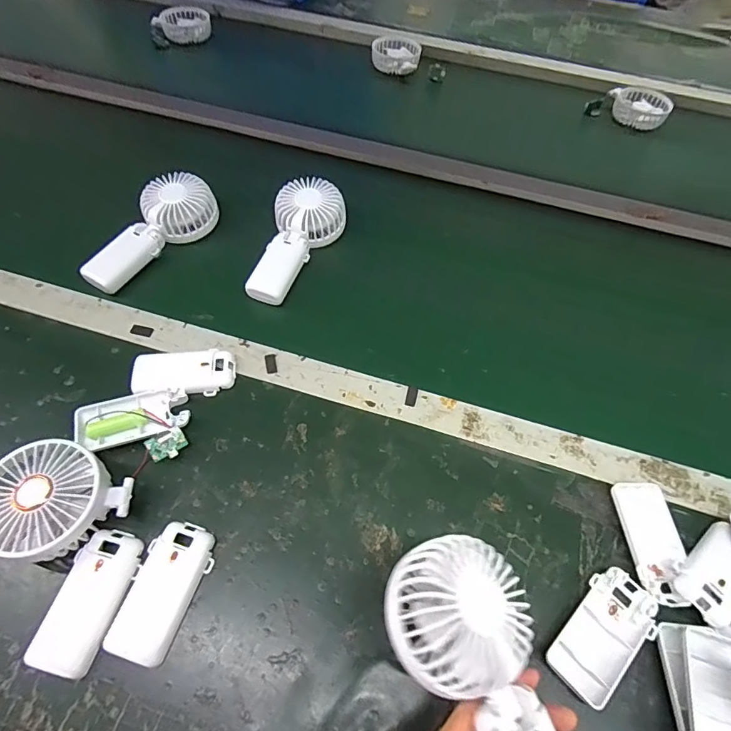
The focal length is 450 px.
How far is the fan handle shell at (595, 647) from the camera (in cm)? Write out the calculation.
Edge pixels: (637, 584), (567, 686)
True size ~ 9.2 cm
Apparent size = sqrt((637 - 567)**2 + (686 - 584)**2) = 124 px
Depth = focal length * true size / apparent size = 450 * 9.2 / 124 = 33.4 cm
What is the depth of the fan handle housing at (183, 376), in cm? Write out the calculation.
Edge pixels: (131, 374), (236, 372)
True size ~ 10.3 cm
Apparent size = sqrt((236 - 131)**2 + (374 - 372)**2) = 105 px
Depth = focal length * true size / apparent size = 450 * 10.3 / 105 = 44.1 cm
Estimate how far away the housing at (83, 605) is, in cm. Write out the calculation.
Edge pixels: (122, 531), (50, 674)
True size ~ 11.8 cm
Apparent size = sqrt((122 - 50)**2 + (674 - 531)**2) = 160 px
Depth = focal length * true size / apparent size = 450 * 11.8 / 160 = 33.2 cm
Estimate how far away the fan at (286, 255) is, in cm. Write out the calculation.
Edge pixels: (322, 177), (276, 306)
True size ~ 16.2 cm
Apparent size = sqrt((322 - 276)**2 + (306 - 177)**2) = 137 px
Depth = focal length * true size / apparent size = 450 * 16.2 / 137 = 53.2 cm
